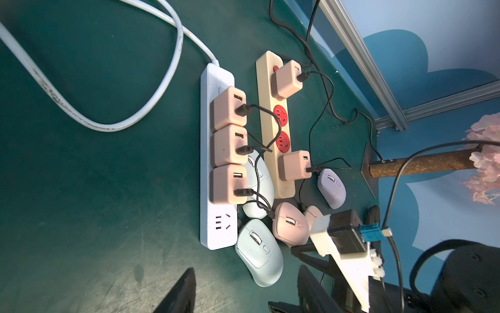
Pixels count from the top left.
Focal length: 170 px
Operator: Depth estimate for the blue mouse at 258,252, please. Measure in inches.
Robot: 9.6
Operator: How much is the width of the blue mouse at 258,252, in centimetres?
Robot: 5.7
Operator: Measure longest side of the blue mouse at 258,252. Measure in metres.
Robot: 0.097
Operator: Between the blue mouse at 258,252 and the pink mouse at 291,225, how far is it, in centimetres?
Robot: 7.0
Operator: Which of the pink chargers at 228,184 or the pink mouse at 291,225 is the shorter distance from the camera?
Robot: pink chargers
